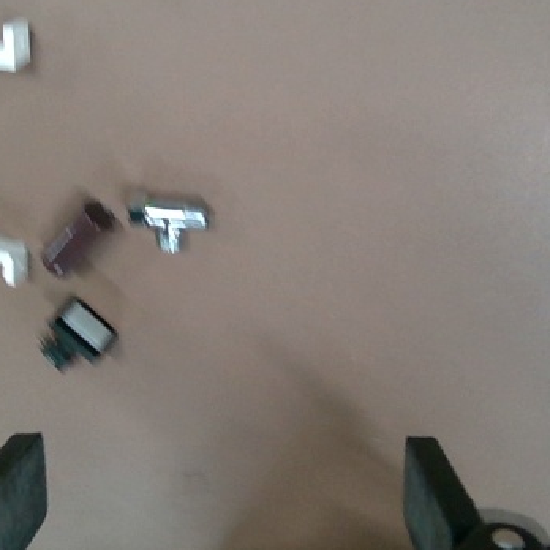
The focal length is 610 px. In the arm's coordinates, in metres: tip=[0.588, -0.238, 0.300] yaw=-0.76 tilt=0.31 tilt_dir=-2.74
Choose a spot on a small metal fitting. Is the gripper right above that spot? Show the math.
Small metal fitting: pixel (171, 217)
Spot straight below the gripper: (298, 174)
Error right in the image ≈ -0.094 m
Error up in the image ≈ -0.030 m
Image right, in the arm's axes = (cos(yaw), sin(yaw)) = (cos(-0.76), sin(-0.76)) = (0.725, -0.689)
Image up, in the arm's axes = (-sin(yaw), cos(yaw)) = (0.689, 0.725)
Move = error right × image right + error up × image up = -0.094 × (0.725, -0.689) + (-0.030) × (0.689, 0.725) = (-0.089, 0.043) m
Goal = tip + move = (0.588, -0.238) + (-0.089, 0.043) = (0.499, -0.195) m
Length of the move = √((-0.089)² + 0.043²) = 0.099 m
Lined up (within 0.02 m)? 0.099 ≥ 0.02, so no
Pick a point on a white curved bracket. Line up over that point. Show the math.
White curved bracket: pixel (10, 54)
Spot straight below the gripper: (298, 174)
Error right in the image ≈ -0.197 m
Error up in the image ≈ 0.088 m
Image right, in the arm's axes = (cos(yaw), sin(yaw)) = (cos(-0.76), sin(-0.76)) = (0.725, -0.689)
Image up, in the arm's axes = (-sin(yaw), cos(yaw)) = (0.689, 0.725)
Move = error right × image right + error up × image up = -0.197 × (0.725, -0.689) + 0.088 × (0.689, 0.725) = (-0.082, 0.200) m
Goal = tip + move = (0.588, -0.238) + (-0.082, 0.200) = (0.506, -0.038) m
Length of the move = √((-0.082)² + 0.200²) = 0.216 m
Lined up already (within 0.02 m)? 0.216 ≥ 0.02, so no
